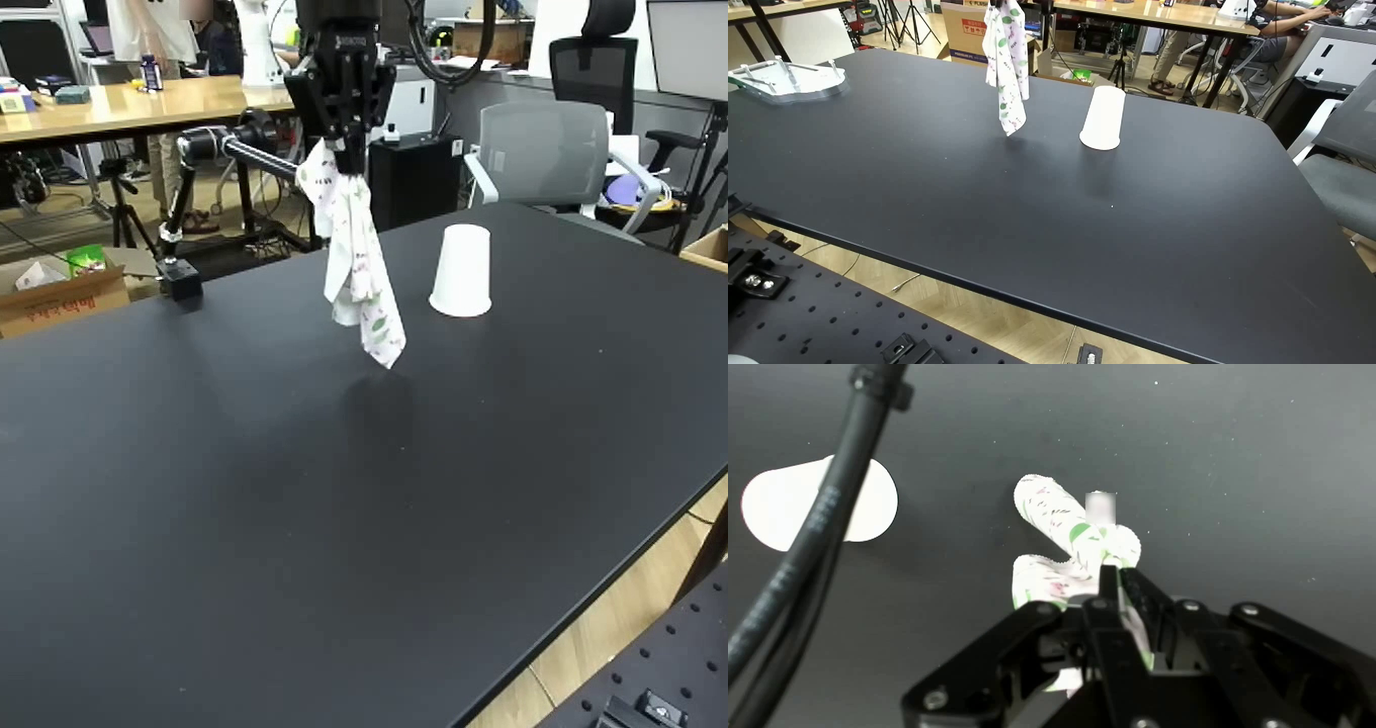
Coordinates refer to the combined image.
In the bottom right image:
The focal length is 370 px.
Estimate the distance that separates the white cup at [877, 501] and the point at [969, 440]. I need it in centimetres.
11.3

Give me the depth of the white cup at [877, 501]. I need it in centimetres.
38.0

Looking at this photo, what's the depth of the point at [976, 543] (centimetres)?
40.1

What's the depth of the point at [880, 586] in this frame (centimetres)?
40.7

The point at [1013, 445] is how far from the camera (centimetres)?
38.0

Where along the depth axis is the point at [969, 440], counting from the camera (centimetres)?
37.6

